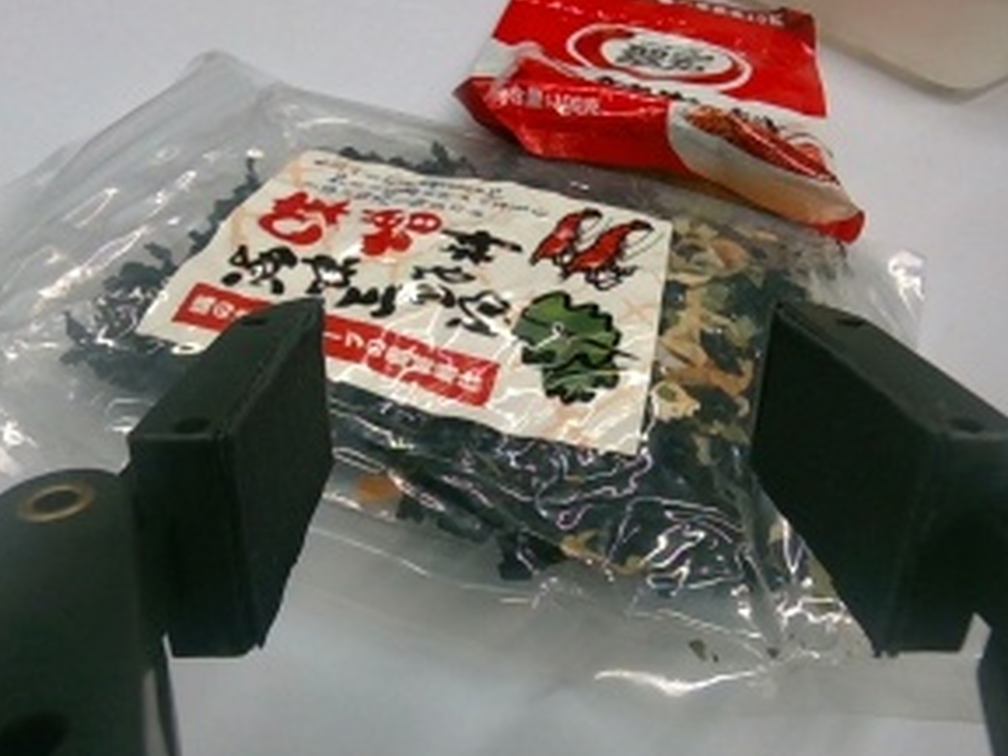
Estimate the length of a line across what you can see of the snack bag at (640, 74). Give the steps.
Physical size: about 15.1 cm
Opposite edges: (494, 33), (817, 125)
Size in the image = sqrt((817 - 494)^2 + (125 - 33)^2) = 336 px
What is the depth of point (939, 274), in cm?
27.2
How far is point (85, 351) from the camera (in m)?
0.175
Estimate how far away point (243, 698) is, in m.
0.144
